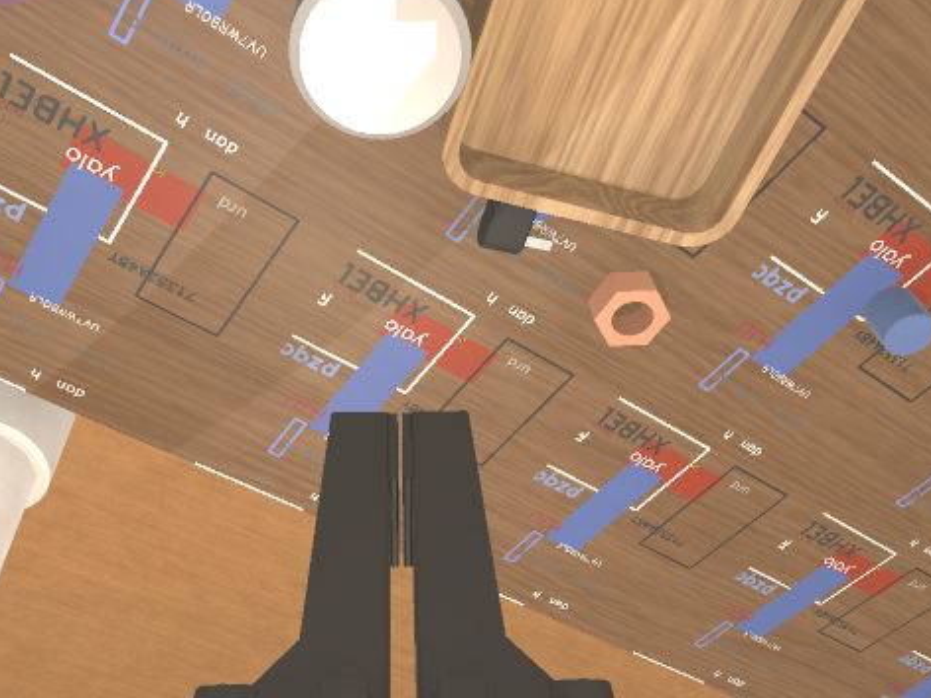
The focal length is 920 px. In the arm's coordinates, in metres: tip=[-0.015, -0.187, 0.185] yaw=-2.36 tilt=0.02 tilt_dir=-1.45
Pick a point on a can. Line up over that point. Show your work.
Can: at (379, 56)
Going straight down, the gripper lands at: (386, 47)
Gap right in the image ≈ -0.002 m
Gap up in the image ≈ -0.004 m
Image right, in the arm's axes = (cos(yaw), sin(yaw)) = (cos(-2.36), sin(-2.36)) = (-0.710, -0.704)
Image up, in the arm's axes = (-sin(yaw), cos(yaw)) = (0.704, -0.710)
Move = gap right * image right + gap up * image up = -0.002 * (-0.710, -0.704) + (-0.004) * (0.704, -0.710) = (-0.001, 0.004) m
Target = tip + move = (-0.015, -0.187) + (-0.001, 0.004) = (-0.016, -0.183) m
Length of the move = sqrt((-0.001)^2 + 0.004^2) = 0.004 m
Lined up to begin with (within 0.02 m)? 0.004 < 0.02, so yes
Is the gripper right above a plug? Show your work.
Plug: at (509, 229)
Going straight down, the gripper lands at: (386, 47)
Gap right in the image ≈ 0.065 m
Gap up in the image ≈ -0.136 m
Image right, in the arm's axes = (cos(yaw), sin(yaw)) = (cos(-2.36), sin(-2.36)) = (-0.710, -0.704)
Image up, in the arm's axes = (-sin(yaw), cos(yaw)) = (0.704, -0.710)
Move = gap right * image right + gap up * image up = 0.065 * (-0.710, -0.704) + (-0.136) * (0.704, -0.710) = (-0.142, 0.051) m
Target = tip + move = (-0.015, -0.187) + (-0.142, 0.051) = (-0.157, -0.136) m
Length of the move = sqrt((-0.142)^2 + 0.051^2) = 0.151 m
Lined up (within 0.02 m)? 0.151 >= 0.02, so no
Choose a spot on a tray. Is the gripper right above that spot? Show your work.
Tray: at (638, 99)
Going straight down, the gripper lands at: (386, 47)
Gap right in the image ≈ 0.128 m
Gap up in the image ≈ -0.071 m
Image right, in the arm's axes = (cos(yaw), sin(yaw)) = (cos(-2.36), sin(-2.36)) = (-0.710, -0.704)
Image up, in the arm's axes = (-sin(yaw), cos(yaw)) = (0.704, -0.710)
Move = gap right * image right + gap up * image up = 0.128 * (-0.710, -0.704) + (-0.071) * (0.704, -0.710) = (-0.141, -0.040) m
Target = tip + move = (-0.015, -0.187) + (-0.141, -0.040) = (-0.156, -0.227) m
Length of the move = sqrt((-0.141)^2 + (-0.040)^2) = 0.147 m
Lined up (within 0.02 m)? 0.147 >= 0.02, so no
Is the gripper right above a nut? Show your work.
Nut: at (632, 322)
Going straight down, the gripper lands at: (386, 47)
Gap right in the image ≈ 0.144 m
Gap up in the image ≈ -0.207 m
Image right, in the arm's axes = (cos(yaw), sin(yaw)) = (cos(-2.36), sin(-2.36)) = (-0.710, -0.704)
Image up, in the arm's axes = (-sin(yaw), cos(yaw)) = (0.704, -0.710)
Move = gap right * image right + gap up * image up = 0.144 * (-0.710, -0.704) + (-0.207) * (0.704, -0.710) = (-0.248, 0.046) m
Target = tip + move = (-0.015, -0.187) + (-0.248, 0.046) = (-0.263, -0.141) m
Length of the move = sqrt((-0.248)^2 + 0.046^2) = 0.252 m
Lined up (within 0.02 m)? 0.252 >= 0.02, so no
